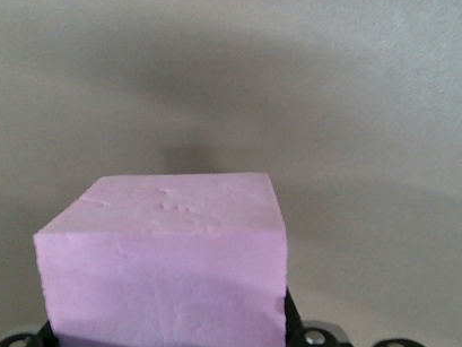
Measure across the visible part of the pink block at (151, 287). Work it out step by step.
True size ≈ 6.1 cm
Opposite edges: (43, 287), (285, 287)
Size in the image = 285 − 43 = 242 px
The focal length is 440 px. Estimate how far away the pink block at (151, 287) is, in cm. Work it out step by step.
Distance from the camera = focal length × true size ÷ size in the image = 440 × 6.1 ÷ 242 = 11.1 cm
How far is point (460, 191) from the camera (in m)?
0.227
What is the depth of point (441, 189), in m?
0.229
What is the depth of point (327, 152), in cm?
23.9
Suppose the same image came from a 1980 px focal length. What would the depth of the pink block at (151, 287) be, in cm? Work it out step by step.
Distance from the camera = focal length × true size ÷ size in the image = 1980 × 6.1 ÷ 242 = 49.9 cm
